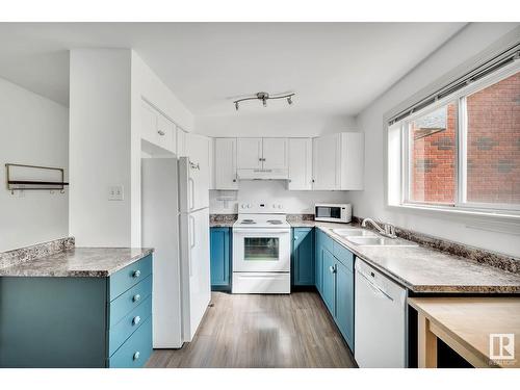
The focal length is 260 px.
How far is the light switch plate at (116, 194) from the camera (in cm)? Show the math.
Endpoints: (108, 193), (123, 193)
Actual size ≈ 11.3 cm
Apparent size = 123 − 108 = 15 px
Distance = focal length × actual size ÷ apparent size = 260 × 11.3 ÷ 15 = 195.9 cm
